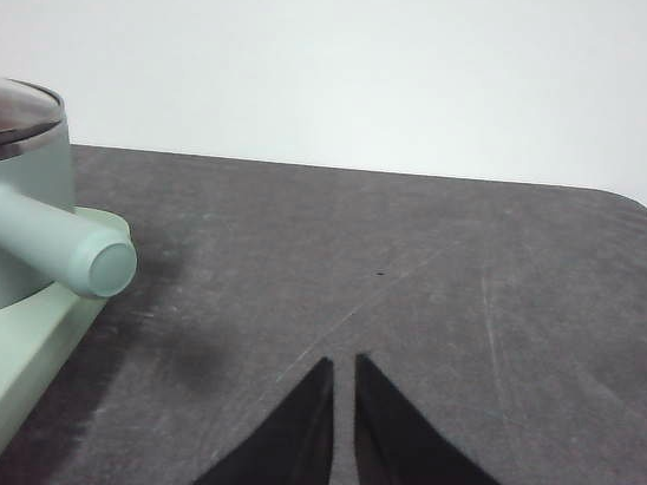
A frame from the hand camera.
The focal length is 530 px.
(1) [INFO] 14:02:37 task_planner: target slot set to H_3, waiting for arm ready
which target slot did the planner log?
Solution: H_3
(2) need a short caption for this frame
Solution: Mint-green lidded pot beside gripper
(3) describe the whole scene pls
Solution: A mostly empty dark grey surface with faint scratches runs back to a plain white wall. A pale green pot-like item with a thick handle and a metal-rimmed lid is cut off at the left edge, sitting on a pale green base. Two dark gripper fingers point in from the bottom.
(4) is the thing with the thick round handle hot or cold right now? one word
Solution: Unknown
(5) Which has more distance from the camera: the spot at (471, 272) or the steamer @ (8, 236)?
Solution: spot at (471, 272)
